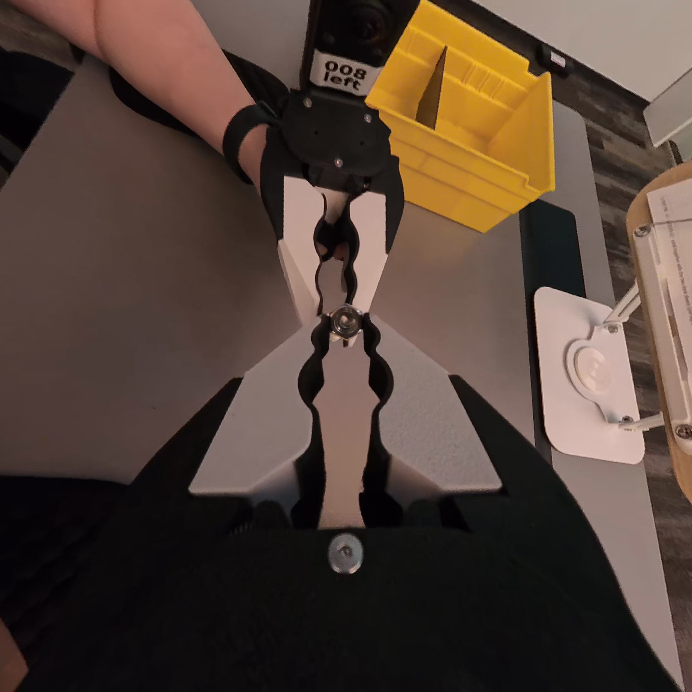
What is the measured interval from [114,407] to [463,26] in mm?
571

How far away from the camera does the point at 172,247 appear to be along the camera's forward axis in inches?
11.77

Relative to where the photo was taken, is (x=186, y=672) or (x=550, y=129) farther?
(x=550, y=129)

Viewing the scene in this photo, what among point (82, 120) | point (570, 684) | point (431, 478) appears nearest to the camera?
point (570, 684)

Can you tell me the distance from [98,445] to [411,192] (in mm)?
419

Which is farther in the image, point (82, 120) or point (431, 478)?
point (82, 120)

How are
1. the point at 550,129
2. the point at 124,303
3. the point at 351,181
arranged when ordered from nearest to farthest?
the point at 351,181 → the point at 124,303 → the point at 550,129

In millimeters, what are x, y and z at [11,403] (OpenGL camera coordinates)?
(-253, -43, -234)

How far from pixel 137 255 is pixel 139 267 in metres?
0.013

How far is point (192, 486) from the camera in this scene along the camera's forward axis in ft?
0.214

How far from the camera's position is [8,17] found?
108.3 cm

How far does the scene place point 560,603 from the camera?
45 mm

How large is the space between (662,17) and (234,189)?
3.377m

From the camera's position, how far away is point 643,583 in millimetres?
348

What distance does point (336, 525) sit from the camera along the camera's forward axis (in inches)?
10.83

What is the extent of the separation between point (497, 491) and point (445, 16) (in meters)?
0.535

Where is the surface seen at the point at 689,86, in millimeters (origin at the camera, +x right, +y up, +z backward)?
(2502, 1900, -2127)

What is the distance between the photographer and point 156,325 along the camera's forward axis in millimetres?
277

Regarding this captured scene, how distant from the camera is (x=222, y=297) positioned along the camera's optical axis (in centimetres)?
30.0

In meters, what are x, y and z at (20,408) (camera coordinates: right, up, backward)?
(-0.247, -0.046, -0.234)

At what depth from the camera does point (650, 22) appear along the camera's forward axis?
1.956m

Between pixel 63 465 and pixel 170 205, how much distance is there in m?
0.249
